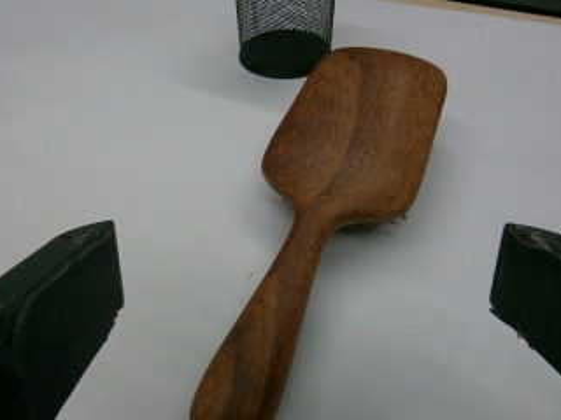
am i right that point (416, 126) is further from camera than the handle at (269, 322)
Yep
